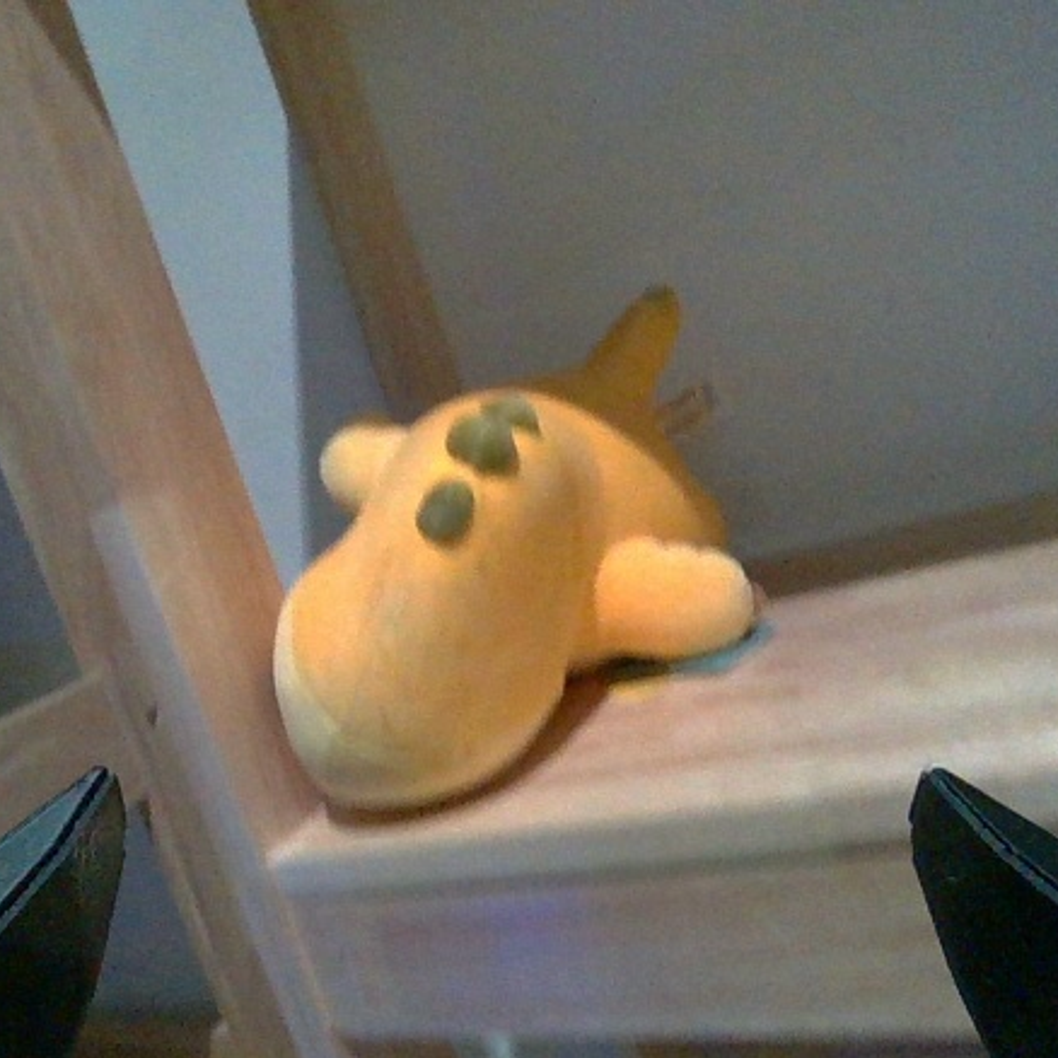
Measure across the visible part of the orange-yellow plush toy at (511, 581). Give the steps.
Real span ~ 10.7 cm
Endpoints: (433, 409), (562, 692)
Apparent span = sqrt((562 - 433)**2 + (692 - 409)**2) = 311 px
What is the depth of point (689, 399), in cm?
50.2
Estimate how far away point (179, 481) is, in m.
0.33
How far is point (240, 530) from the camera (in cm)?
34.8
